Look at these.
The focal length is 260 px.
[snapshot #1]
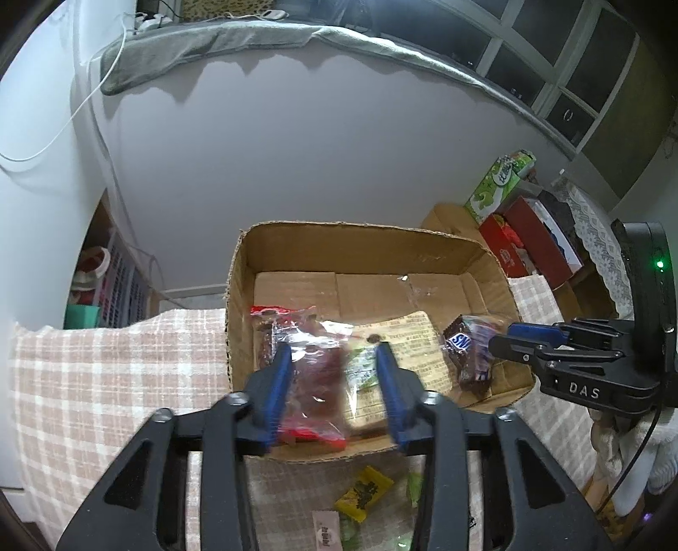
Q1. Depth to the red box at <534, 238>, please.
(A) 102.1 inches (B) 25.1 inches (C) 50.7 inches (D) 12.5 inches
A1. B

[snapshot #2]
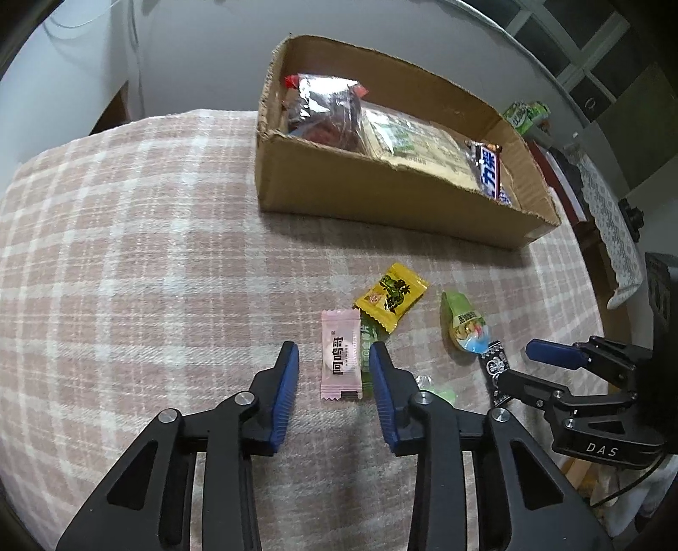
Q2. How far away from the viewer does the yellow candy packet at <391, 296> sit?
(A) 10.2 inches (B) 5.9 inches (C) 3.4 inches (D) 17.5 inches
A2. B

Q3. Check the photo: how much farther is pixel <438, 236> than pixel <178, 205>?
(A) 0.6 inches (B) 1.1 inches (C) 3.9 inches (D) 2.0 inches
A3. D

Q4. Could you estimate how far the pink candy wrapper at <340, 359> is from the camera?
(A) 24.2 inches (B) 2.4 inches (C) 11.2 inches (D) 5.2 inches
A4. D

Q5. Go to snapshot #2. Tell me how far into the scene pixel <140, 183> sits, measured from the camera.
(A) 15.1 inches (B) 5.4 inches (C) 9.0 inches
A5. B

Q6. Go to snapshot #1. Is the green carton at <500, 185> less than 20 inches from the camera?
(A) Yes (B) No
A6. B

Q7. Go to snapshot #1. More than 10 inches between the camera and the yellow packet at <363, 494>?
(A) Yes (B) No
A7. B

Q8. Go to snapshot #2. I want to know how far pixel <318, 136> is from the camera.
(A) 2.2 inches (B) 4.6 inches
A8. B

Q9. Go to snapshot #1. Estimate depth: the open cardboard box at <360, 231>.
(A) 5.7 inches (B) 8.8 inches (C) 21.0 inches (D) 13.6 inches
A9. B

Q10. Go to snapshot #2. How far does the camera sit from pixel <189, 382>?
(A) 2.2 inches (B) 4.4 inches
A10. B

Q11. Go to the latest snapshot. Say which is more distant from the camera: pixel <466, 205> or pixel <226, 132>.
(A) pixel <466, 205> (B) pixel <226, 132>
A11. B

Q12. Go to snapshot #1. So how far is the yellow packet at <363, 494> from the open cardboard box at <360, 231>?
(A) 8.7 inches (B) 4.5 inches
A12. A

